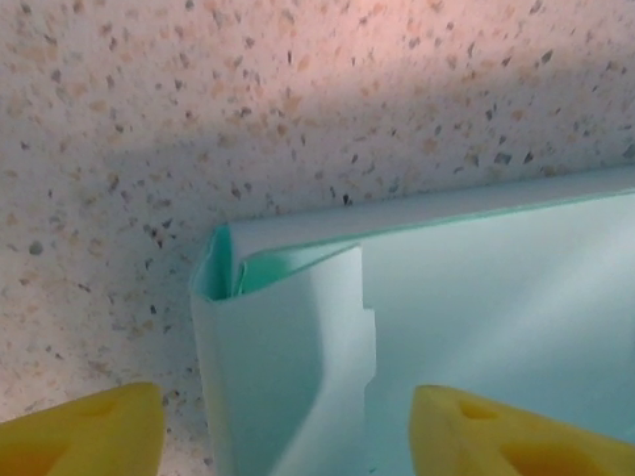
The paper box at column 489, row 301 appears at a camera distance of 151 millimetres.
The point at column 218, row 50 has a depth from the camera of 116 millimetres.
By my estimate, the point at column 413, row 337 is 147 millimetres from the camera.
Between the point at column 37, row 347 and the point at column 562, row 158, the more distant from the lens is the point at column 562, row 158.
The point at column 100, row 421 appears at a camera distance of 73 millimetres.
The distance from the camera to the point at column 5, row 388 is 123 millimetres.
